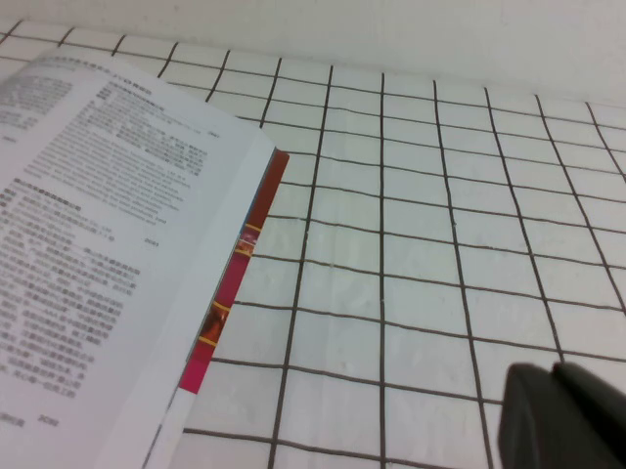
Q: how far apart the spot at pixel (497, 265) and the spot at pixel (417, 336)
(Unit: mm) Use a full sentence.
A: As the crow flies, the spot at pixel (497, 265) to the spot at pixel (417, 336) is 90 mm.
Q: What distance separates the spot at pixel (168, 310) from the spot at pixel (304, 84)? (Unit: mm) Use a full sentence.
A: The spot at pixel (304, 84) lies at a distance from the spot at pixel (168, 310) of about 296 mm.
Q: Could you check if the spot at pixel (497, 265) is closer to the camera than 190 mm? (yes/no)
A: No.
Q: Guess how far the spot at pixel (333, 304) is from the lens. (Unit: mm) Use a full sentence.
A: The distance between the lens and the spot at pixel (333, 304) is 339 mm.
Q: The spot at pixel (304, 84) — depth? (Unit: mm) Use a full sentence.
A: The z-distance from the camera to the spot at pixel (304, 84) is 531 mm.
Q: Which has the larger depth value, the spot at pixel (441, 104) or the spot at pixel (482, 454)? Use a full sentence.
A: Of the two, the spot at pixel (441, 104) and the spot at pixel (482, 454), the farther is the spot at pixel (441, 104).
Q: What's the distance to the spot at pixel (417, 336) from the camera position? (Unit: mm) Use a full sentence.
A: In this image, the depth of the spot at pixel (417, 336) is roughly 333 mm.
